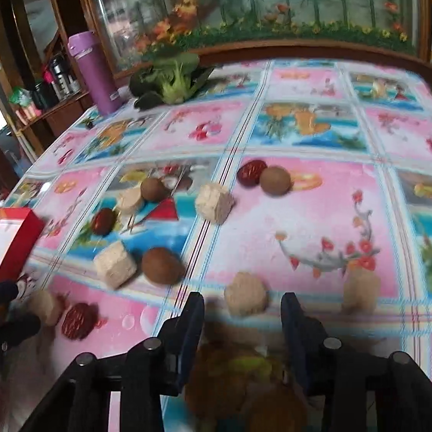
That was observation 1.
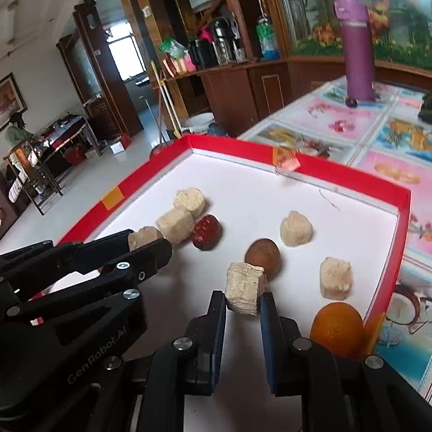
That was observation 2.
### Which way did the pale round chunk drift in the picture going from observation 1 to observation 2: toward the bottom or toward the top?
toward the top

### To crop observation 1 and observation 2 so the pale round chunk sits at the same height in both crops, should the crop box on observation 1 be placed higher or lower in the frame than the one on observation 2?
lower

